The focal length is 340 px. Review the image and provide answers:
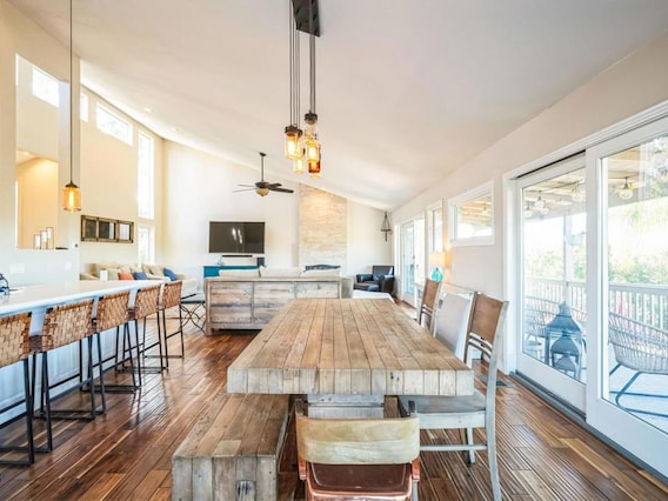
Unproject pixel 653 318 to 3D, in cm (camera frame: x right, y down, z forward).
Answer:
(183, 39, 202)

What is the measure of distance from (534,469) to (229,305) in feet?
13.4

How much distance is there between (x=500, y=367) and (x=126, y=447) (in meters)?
3.32

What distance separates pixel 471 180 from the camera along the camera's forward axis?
170 inches

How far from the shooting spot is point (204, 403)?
2833 mm

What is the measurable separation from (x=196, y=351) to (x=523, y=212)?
4050 mm

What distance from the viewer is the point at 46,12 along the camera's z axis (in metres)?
3.87

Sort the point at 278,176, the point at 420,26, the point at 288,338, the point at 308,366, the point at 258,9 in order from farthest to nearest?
1. the point at 278,176
2. the point at 258,9
3. the point at 420,26
4. the point at 288,338
5. the point at 308,366

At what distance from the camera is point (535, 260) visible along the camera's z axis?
10.6ft

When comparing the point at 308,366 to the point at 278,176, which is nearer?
the point at 308,366

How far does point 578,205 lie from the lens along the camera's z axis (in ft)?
8.94

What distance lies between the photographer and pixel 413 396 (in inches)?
68.8

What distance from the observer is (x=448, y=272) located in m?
5.11

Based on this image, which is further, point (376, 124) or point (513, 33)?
point (376, 124)

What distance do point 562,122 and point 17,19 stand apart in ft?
19.0

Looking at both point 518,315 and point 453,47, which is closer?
point 453,47

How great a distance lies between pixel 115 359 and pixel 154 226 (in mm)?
7854

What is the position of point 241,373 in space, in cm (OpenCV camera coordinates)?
(-33, 44, 123)

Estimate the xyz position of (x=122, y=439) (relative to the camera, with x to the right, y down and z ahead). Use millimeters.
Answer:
(-1423, 1271, 2279)

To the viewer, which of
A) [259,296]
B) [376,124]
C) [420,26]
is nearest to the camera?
[420,26]

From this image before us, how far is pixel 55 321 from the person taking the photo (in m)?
2.17

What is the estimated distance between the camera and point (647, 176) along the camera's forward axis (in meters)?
2.08

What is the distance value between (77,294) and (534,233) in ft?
12.9
